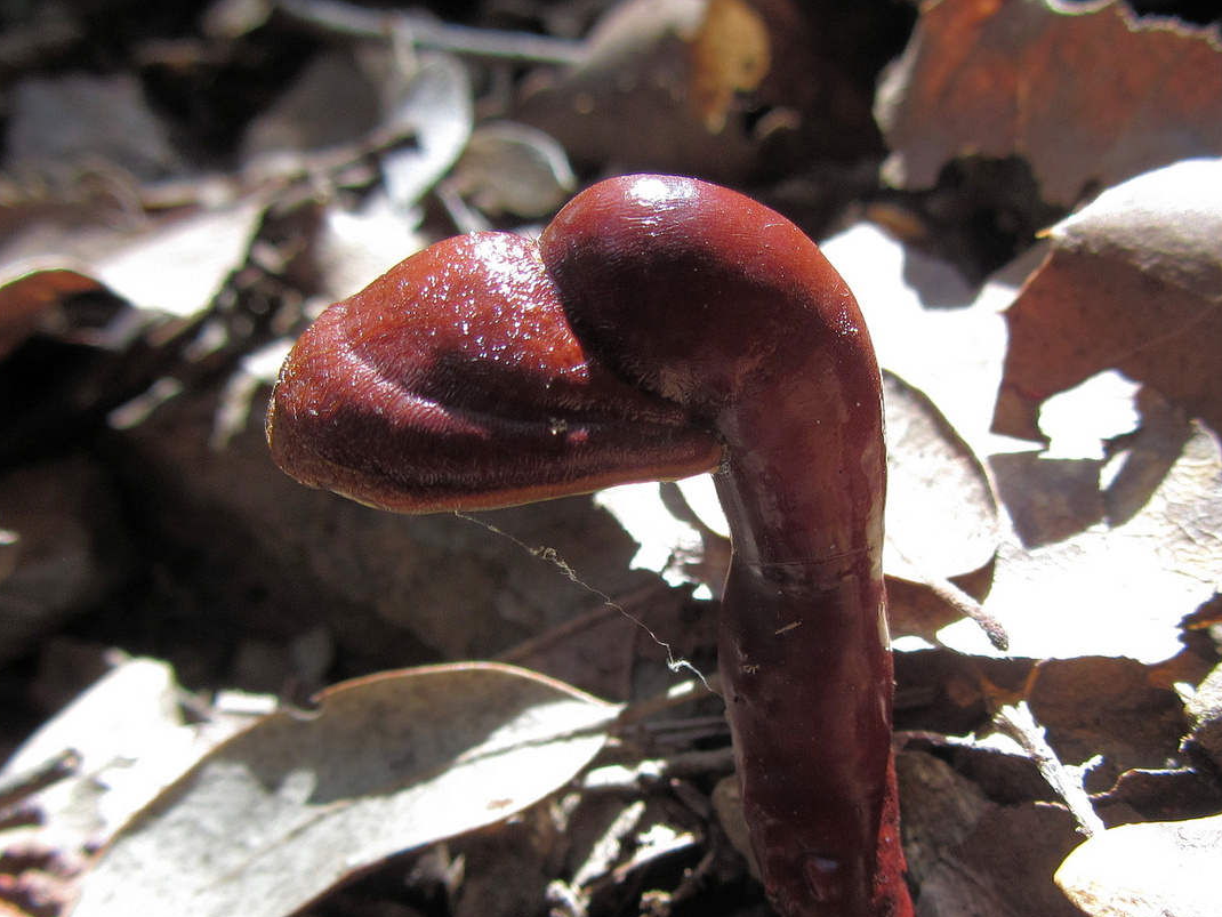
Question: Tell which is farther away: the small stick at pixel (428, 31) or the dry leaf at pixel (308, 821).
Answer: the small stick

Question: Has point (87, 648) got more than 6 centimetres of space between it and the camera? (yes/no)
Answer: yes

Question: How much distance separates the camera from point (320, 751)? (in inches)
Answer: 4.6 inches

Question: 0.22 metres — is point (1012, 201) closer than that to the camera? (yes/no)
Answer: yes

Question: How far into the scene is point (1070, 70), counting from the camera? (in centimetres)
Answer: 12.7 centimetres

